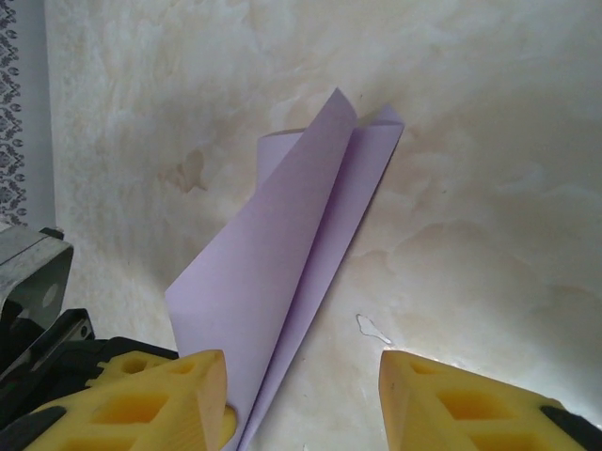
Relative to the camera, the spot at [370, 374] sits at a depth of 14.3 centimeters.
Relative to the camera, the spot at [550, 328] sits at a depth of 9.7 centimeters.
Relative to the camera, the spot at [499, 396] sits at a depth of 6.8 centimeters.
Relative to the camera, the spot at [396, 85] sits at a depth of 12.7 centimeters.
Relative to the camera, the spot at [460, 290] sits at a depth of 11.4 centimeters.
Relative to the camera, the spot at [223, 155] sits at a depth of 21.3 centimeters.
